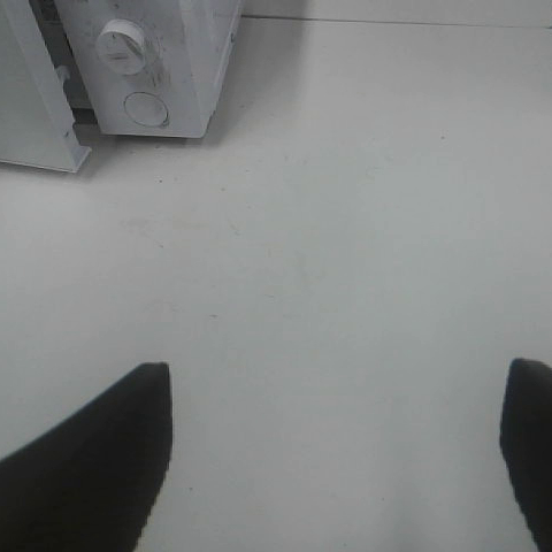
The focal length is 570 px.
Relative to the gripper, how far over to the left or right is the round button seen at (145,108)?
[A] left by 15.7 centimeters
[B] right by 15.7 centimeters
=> A
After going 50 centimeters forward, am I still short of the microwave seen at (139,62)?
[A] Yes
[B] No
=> B
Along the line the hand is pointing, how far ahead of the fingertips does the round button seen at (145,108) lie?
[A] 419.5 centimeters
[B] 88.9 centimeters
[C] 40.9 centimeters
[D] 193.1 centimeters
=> C
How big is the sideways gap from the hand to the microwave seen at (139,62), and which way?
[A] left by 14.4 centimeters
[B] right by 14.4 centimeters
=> A
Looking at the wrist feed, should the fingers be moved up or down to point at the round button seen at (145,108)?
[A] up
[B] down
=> A
